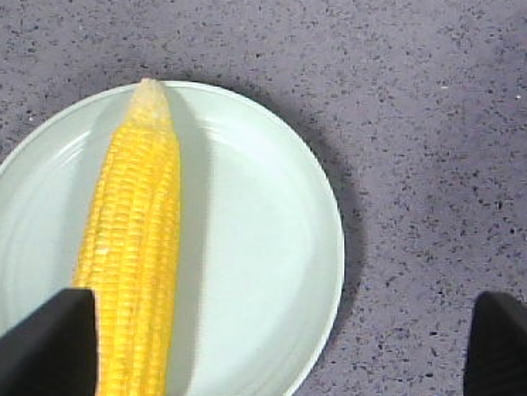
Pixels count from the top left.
Were the bumpy yellow corn cob exchanged with an item placed at the very middle of the picture, in which direction, left or right, would the item be carried?
left
If you had to nudge the bumpy yellow corn cob into the gripper's reach, which direction, right or left, in the camera frame would you nudge it?
right
